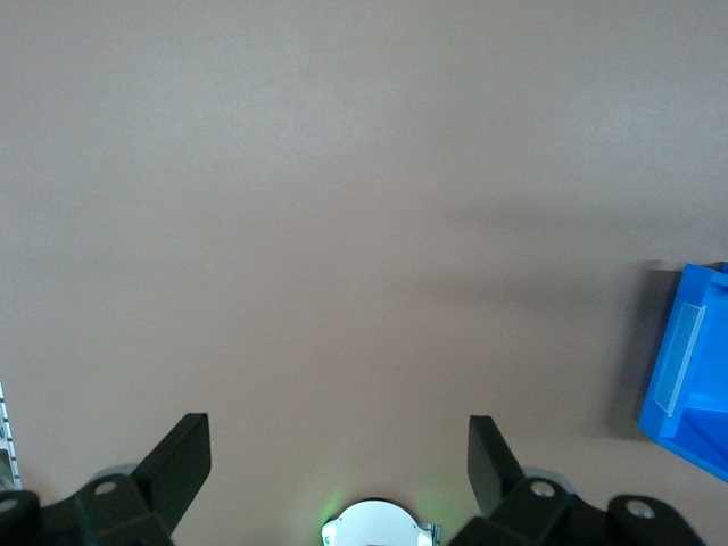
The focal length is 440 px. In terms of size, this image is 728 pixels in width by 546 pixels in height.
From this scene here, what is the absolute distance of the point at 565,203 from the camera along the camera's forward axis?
1.924 feet

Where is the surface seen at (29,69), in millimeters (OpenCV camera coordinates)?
(-470, -289, 609)

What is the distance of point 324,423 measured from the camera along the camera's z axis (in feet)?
2.33

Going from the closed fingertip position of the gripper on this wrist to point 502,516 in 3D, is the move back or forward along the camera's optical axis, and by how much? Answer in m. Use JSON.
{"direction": "back", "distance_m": 0.071}

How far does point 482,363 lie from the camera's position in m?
0.66

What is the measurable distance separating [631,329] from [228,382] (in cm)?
61.3

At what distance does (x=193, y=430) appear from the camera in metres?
0.14

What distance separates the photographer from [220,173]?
621 mm

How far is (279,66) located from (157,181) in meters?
0.24

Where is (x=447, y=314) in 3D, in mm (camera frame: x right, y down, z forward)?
(117, 53, 642)

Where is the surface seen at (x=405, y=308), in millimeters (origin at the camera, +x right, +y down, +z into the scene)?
(56, 45, 646)

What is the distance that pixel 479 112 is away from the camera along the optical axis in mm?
568

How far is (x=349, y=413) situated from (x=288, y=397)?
10.1cm

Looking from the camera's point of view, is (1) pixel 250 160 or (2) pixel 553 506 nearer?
(2) pixel 553 506

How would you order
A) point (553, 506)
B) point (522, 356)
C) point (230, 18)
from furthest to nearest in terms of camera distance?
point (522, 356), point (230, 18), point (553, 506)

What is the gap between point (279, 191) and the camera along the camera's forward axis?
0.62m

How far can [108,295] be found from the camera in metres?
0.69

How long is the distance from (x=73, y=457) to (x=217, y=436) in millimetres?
280

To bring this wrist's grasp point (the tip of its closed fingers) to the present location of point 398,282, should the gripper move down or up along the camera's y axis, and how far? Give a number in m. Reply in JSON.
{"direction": "up", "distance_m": 0.055}

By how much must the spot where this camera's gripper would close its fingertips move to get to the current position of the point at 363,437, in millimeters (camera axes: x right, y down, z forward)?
(4, 195, 544)

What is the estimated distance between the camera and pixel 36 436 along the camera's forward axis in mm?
771

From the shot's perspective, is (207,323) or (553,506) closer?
(553,506)

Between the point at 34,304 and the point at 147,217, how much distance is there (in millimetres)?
255

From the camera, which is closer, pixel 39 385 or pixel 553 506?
pixel 553 506

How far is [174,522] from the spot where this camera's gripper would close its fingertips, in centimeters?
6.0

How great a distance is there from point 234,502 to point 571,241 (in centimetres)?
69.8

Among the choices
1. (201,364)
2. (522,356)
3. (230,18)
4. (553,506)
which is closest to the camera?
(553,506)
